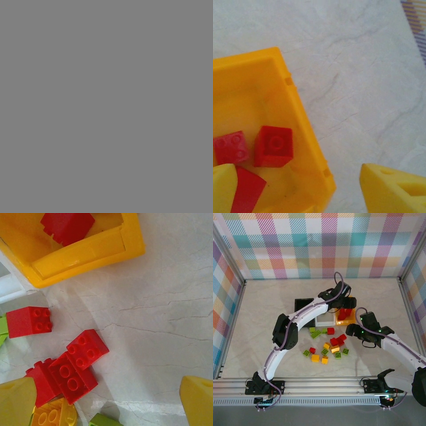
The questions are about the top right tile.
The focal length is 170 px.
(1) Before grasping the orange bin at x=223, y=75, should you move the gripper right? Answer yes or no.
Solution: No.
(2) Distance from the jaw tips to the orange bin at x=223, y=75 along the approach axis in cm? Round it. Number only.
Solution: 8
